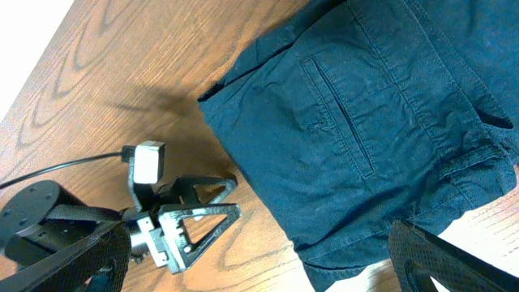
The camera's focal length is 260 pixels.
The TCP must translate sideways to align with the garment seen at <361, 106>, by 102 millimetres to the right.
Only counting the approach direction, the garment seen at <361, 106> is forward of the fingertip plane by 181 millimetres.
